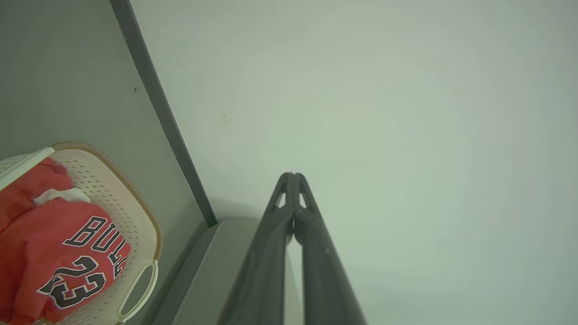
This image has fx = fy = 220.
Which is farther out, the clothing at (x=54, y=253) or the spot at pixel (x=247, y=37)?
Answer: The spot at pixel (x=247, y=37)
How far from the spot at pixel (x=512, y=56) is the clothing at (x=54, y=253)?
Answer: Approx. 844mm
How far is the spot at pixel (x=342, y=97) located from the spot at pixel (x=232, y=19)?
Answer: Approx. 317mm
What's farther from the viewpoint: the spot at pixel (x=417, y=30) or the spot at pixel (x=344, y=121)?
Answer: The spot at pixel (x=344, y=121)
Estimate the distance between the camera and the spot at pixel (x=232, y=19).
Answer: Approx. 496mm
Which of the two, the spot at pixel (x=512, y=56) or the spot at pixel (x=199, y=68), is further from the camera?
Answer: The spot at pixel (x=199, y=68)
